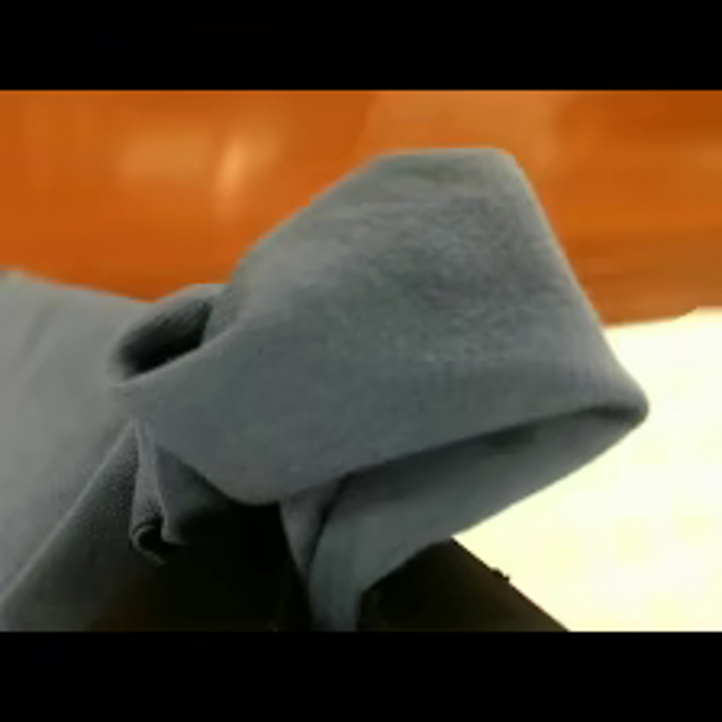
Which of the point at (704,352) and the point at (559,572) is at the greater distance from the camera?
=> The point at (704,352)
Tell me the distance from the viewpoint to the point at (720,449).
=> Approximately 830 millimeters
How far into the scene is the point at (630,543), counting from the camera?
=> Approximately 741 millimeters
